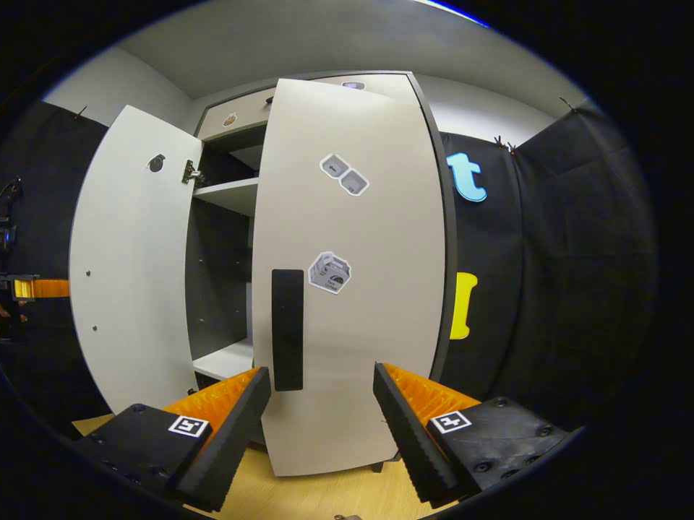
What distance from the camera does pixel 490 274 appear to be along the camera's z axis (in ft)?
2.727

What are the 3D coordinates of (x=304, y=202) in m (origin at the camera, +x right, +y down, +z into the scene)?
(-0.053, -0.084, 0.285)

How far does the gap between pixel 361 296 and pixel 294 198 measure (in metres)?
0.165

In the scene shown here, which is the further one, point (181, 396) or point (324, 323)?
point (181, 396)

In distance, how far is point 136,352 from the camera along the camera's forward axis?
248 millimetres

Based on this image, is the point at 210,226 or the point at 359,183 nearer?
the point at 359,183

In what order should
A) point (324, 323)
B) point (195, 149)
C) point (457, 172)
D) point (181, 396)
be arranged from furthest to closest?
point (457, 172) > point (195, 149) > point (181, 396) > point (324, 323)

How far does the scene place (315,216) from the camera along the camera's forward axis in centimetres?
28.4

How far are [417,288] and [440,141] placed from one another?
0.861ft

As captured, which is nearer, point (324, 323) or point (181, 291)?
point (324, 323)

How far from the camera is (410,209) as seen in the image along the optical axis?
11.42 inches

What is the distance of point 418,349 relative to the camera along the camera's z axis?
0.283 meters

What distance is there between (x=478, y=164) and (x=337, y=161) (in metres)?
0.927

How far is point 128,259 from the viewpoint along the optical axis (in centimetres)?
26.3

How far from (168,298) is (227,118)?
0.490m

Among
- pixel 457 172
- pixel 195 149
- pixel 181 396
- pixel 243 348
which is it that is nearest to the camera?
pixel 181 396

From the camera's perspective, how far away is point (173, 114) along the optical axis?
1.028 m

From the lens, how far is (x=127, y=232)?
0.854 feet

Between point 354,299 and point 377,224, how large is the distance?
4.33 inches

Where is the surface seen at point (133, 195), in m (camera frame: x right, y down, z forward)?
(-0.378, -0.141, 0.264)

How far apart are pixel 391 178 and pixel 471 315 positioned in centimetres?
80.6

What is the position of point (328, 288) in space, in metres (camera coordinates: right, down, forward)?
(-0.022, 0.040, 0.280)

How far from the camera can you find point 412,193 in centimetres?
29.2
